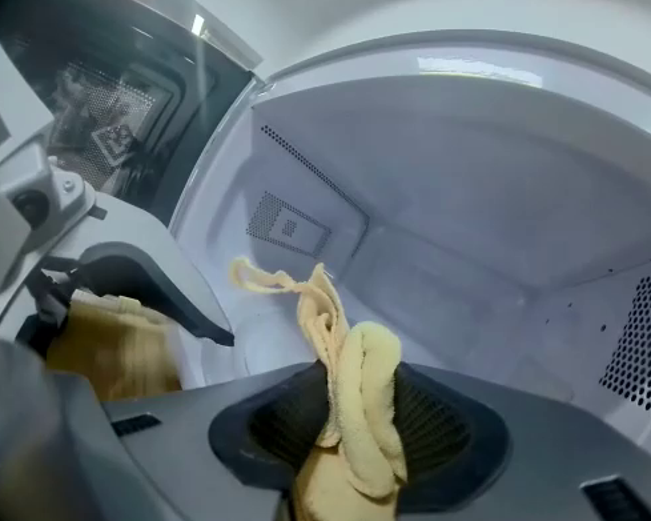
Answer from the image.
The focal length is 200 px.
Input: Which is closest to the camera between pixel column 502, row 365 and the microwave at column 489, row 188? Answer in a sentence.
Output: Between the microwave at column 489, row 188 and pixel column 502, row 365, the nearer to the camera turns out to be the microwave at column 489, row 188.
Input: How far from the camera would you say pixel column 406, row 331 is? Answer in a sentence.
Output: Judging by eye, pixel column 406, row 331 is 30.5 cm from the camera.
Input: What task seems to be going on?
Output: The inside of the appliance seems to be getting wiped with a cloth.
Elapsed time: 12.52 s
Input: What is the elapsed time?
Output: 12.52 s
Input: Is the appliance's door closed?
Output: No, it's open.
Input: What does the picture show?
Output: A gripper holds a folded pale yellow cloth in front of the open, light-coloured interior of what looks like a microwave.
